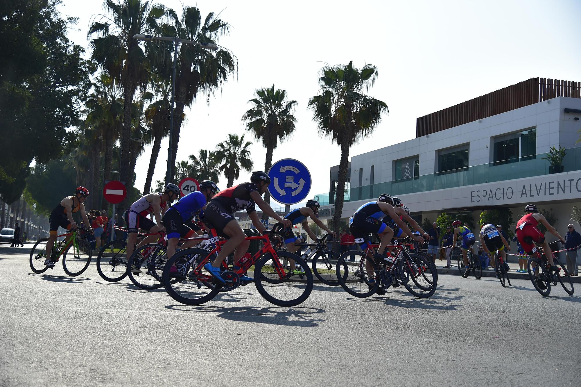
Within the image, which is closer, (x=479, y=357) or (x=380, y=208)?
(x=479, y=357)

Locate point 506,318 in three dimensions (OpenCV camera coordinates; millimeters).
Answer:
(2586, 1499, 6934)

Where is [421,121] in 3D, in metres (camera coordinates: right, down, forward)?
(10.53, -5.76, 46.50)

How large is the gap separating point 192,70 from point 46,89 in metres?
11.0

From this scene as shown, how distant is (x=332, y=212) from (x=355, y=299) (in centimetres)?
4003

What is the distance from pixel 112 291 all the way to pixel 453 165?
34484 millimetres

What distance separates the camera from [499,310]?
7.77 m

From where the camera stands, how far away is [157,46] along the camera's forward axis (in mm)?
28719

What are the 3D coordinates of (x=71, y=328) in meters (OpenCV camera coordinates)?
(-1.98, 1.21, 5.23)

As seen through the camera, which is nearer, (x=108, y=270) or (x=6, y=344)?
(x=6, y=344)

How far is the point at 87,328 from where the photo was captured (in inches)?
206

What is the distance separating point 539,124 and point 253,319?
2923 cm

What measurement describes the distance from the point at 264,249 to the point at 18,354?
12.1 feet

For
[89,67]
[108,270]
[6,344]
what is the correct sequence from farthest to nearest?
[89,67], [108,270], [6,344]

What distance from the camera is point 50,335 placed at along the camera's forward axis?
487cm

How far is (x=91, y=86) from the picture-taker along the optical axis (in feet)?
122

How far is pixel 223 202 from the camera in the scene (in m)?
7.41

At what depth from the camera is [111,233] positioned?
23.7 metres

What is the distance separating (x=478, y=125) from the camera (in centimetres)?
3688

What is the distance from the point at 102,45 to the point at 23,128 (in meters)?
8.21

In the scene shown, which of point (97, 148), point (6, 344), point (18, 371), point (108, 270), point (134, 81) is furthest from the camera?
point (97, 148)

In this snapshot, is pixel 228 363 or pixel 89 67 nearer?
pixel 228 363

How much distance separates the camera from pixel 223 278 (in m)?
7.19
